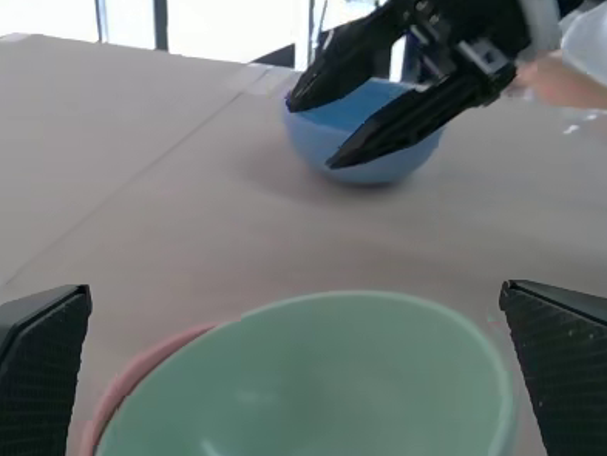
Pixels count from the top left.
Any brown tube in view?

no

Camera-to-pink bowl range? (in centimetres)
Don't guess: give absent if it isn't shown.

approx. 21.3cm

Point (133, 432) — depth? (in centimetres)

approx. 20.3cm

